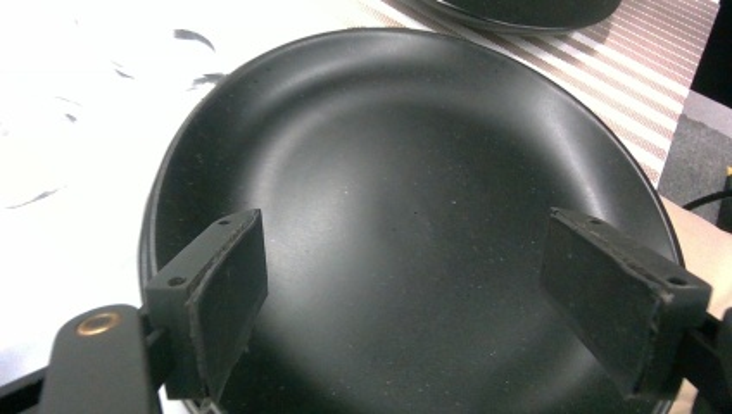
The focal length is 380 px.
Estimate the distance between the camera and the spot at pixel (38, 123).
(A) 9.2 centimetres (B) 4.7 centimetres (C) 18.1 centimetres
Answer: C
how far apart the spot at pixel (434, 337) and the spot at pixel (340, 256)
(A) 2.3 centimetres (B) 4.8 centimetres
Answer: B
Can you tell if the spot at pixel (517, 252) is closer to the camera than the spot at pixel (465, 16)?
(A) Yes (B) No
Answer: A
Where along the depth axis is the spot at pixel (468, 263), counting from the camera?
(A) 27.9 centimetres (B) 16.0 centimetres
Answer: B
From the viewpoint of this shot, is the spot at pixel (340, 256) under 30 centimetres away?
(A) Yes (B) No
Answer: A
